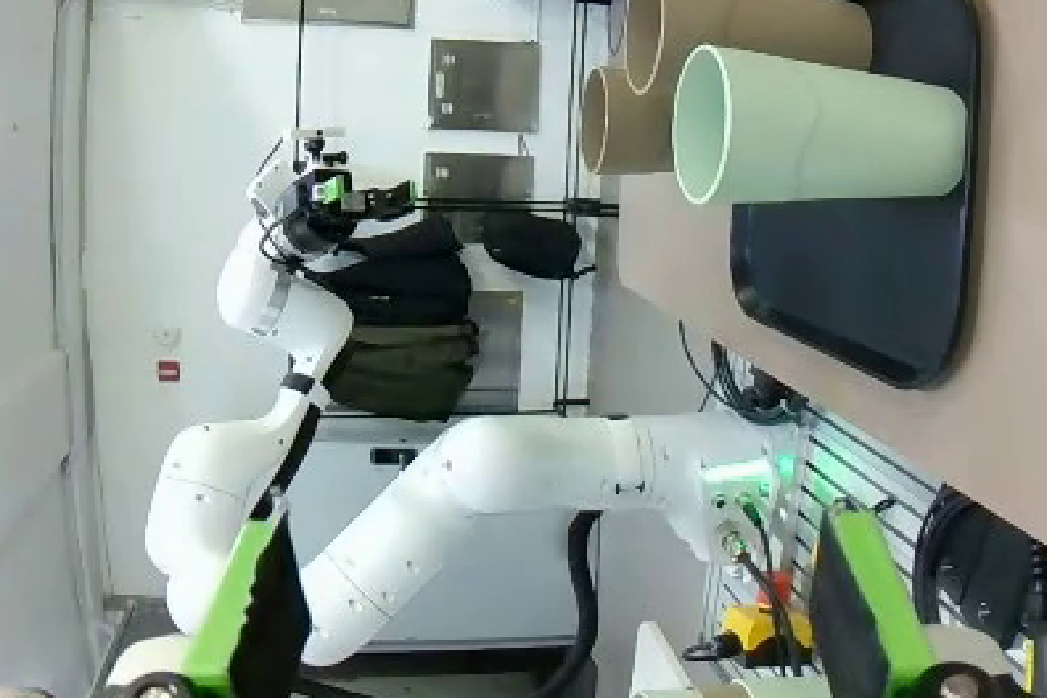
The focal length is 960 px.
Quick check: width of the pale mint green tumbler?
Best guess: 7.3 cm.

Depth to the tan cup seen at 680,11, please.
The camera is 57.4 cm from the tan cup seen at 680,11.

